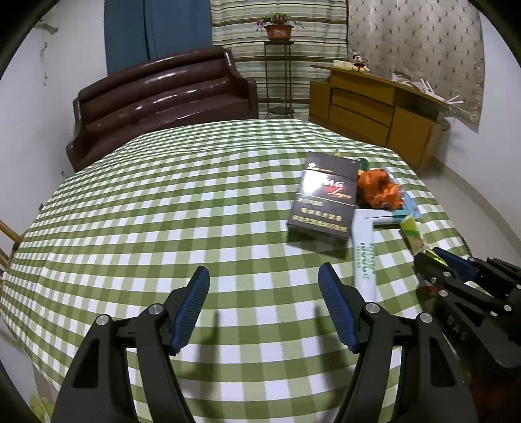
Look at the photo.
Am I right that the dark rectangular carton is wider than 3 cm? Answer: yes
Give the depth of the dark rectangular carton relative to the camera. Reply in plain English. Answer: The range from the camera to the dark rectangular carton is 17.2 cm.
